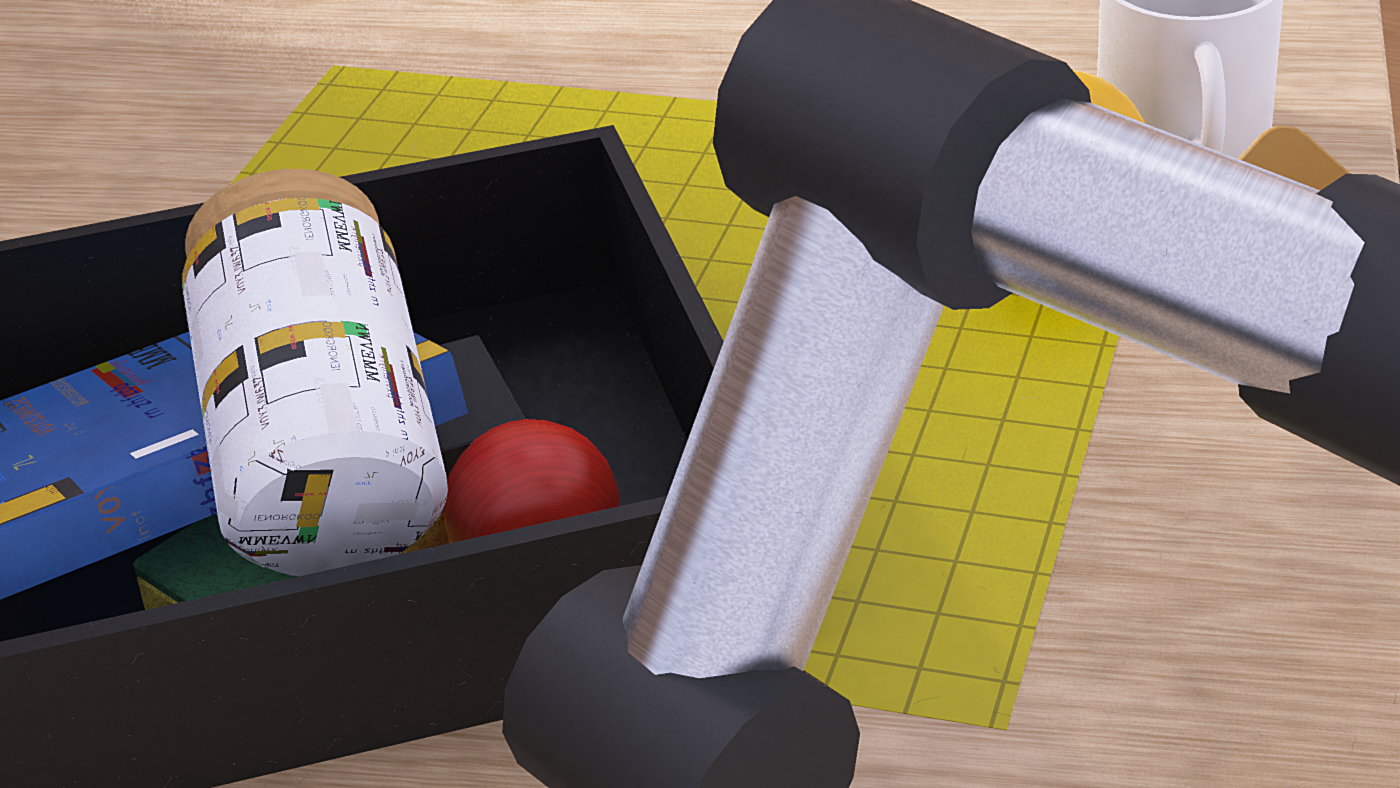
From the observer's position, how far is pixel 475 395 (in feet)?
3.12

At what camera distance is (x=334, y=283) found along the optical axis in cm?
82.9

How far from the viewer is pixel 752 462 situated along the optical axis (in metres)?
0.63

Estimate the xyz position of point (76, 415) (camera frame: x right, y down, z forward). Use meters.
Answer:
(-0.231, 0.008, 0.889)

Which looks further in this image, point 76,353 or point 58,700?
point 76,353

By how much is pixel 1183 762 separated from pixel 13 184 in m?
0.65

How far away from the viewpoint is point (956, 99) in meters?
0.59

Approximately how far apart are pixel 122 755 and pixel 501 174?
0.32 m

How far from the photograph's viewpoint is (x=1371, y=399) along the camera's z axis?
576 mm

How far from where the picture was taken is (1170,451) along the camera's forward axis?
93.2 cm

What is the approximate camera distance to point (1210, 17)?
1.05m

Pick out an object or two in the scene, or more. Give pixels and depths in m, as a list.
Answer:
- jar (308,375): 0.800 m

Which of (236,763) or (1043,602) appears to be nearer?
(236,763)

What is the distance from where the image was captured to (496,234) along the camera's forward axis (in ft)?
3.34

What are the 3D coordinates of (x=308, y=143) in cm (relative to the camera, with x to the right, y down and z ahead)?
(-19.1, -12.2, 117.1)

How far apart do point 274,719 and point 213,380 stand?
117 millimetres

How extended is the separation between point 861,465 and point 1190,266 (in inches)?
4.08
